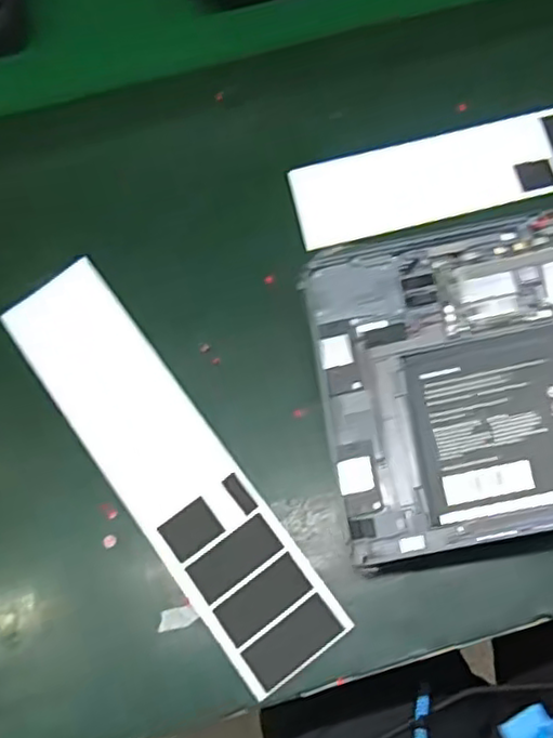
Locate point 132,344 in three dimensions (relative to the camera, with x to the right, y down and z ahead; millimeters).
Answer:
(-75, -12, 429)

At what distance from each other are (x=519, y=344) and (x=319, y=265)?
11.8cm

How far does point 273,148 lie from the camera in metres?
0.451

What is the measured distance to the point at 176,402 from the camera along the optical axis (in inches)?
16.14

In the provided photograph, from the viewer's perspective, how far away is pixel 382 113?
45.3 centimetres

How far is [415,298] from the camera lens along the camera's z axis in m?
0.364

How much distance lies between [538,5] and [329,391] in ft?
1.003

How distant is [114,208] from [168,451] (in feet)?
0.518

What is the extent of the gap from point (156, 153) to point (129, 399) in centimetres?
16.0

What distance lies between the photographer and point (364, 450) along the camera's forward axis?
13.72 inches

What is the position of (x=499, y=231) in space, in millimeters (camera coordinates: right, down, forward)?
(124, -75, 361)

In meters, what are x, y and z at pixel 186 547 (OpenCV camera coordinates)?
(-0.042, 0.097, 0.380)

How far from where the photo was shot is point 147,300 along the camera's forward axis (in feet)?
1.424

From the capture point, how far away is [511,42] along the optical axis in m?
0.451

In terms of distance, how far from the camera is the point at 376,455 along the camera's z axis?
0.347m

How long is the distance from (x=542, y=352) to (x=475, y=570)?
125mm

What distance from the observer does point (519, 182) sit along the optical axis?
412 millimetres
